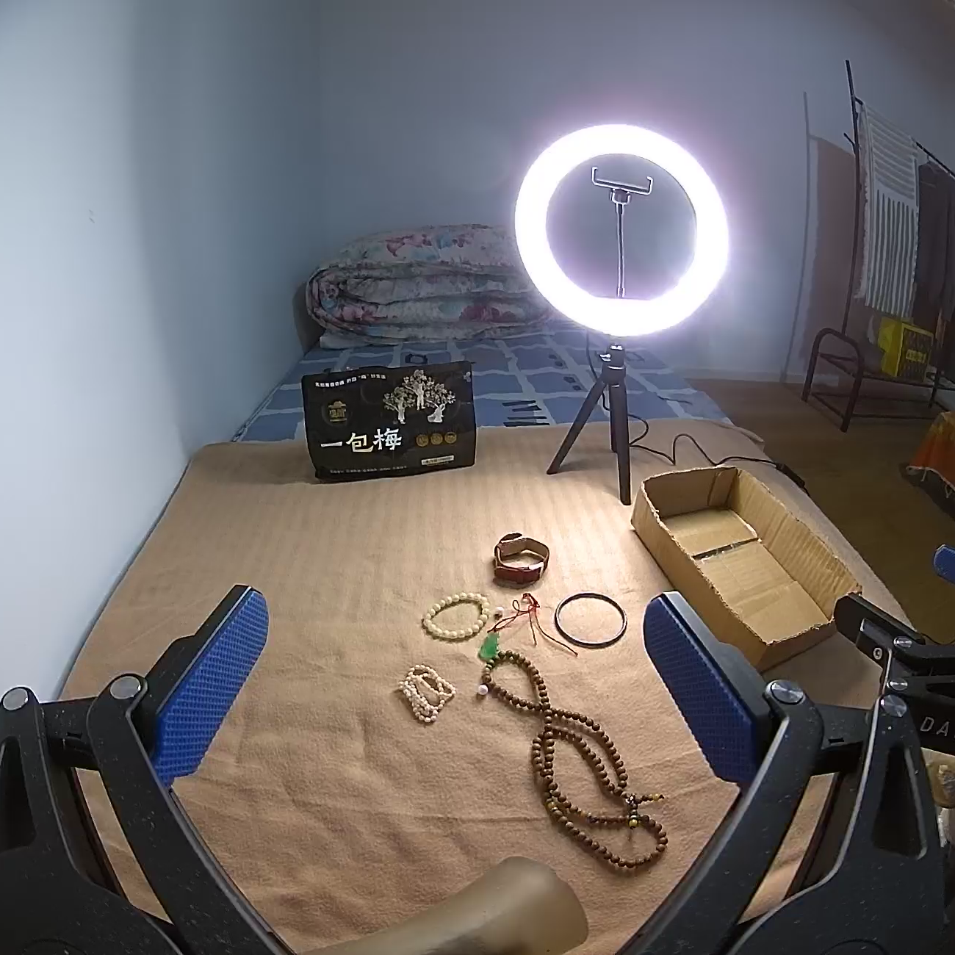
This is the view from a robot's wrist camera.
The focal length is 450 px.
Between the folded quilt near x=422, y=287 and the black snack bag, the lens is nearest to the black snack bag.
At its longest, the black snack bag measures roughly 24 cm.
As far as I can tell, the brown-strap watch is 48 cm from the camera.
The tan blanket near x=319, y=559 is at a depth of 49 cm.
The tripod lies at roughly 45 cm from the camera.
